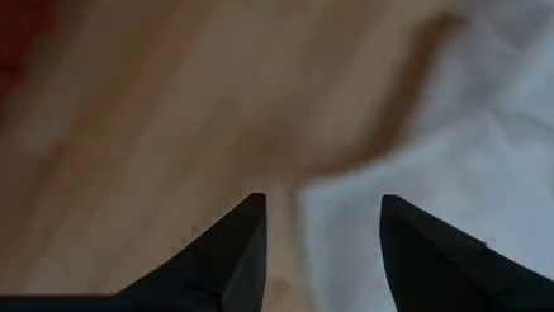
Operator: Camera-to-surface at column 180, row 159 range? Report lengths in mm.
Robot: 250 mm
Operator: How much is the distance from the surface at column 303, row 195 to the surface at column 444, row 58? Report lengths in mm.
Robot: 127 mm
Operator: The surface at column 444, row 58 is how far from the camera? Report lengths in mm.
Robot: 260 mm
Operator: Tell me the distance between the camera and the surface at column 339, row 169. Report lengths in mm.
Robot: 259 mm
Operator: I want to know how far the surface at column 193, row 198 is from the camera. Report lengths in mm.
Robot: 252 mm
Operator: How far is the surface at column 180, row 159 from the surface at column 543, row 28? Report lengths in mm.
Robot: 253 mm
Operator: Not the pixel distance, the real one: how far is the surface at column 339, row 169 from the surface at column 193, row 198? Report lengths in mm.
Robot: 92 mm
